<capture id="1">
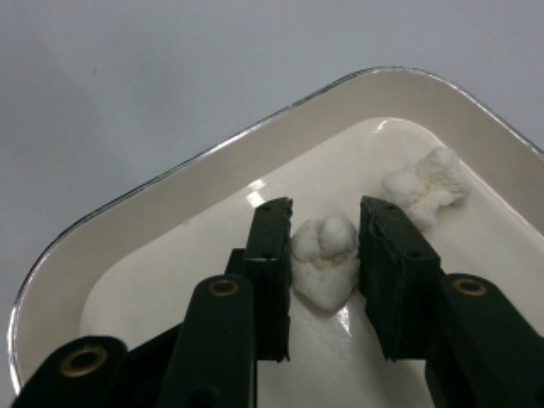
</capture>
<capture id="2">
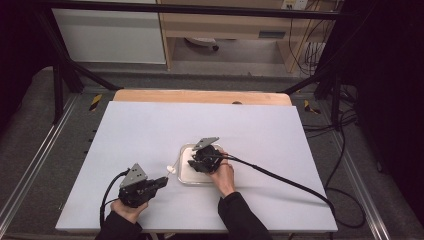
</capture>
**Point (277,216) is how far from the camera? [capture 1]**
90 mm

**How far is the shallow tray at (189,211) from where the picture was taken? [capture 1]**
122 mm

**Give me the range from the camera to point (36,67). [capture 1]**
169 mm

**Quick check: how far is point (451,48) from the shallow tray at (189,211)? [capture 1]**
128 mm

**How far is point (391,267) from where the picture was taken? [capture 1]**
73 mm

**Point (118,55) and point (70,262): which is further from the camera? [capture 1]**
point (118,55)

